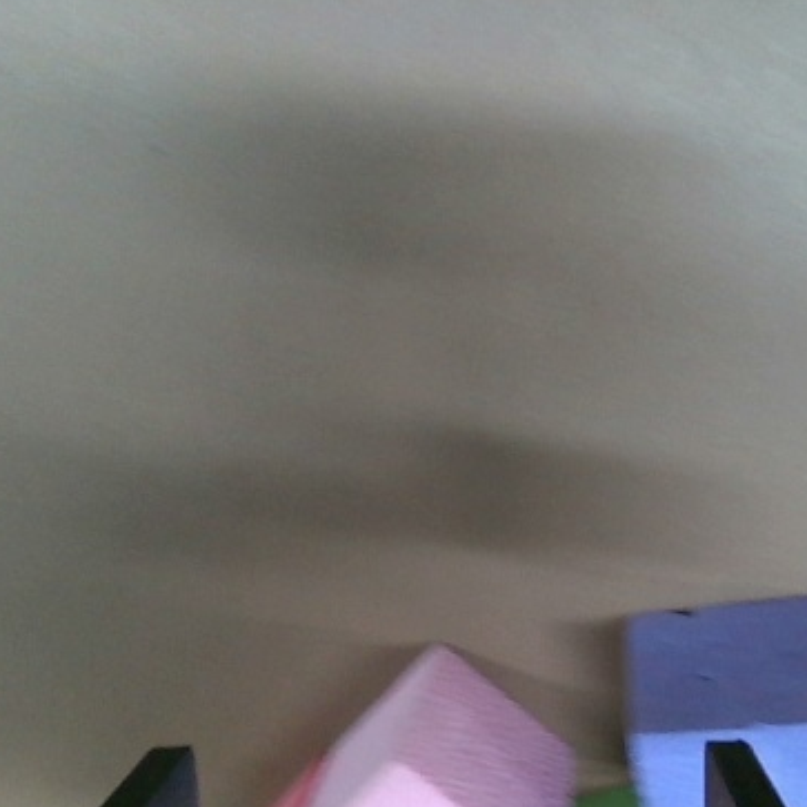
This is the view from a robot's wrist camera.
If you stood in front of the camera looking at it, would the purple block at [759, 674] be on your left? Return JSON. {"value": "yes"}
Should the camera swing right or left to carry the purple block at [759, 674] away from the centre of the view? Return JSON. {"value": "left"}
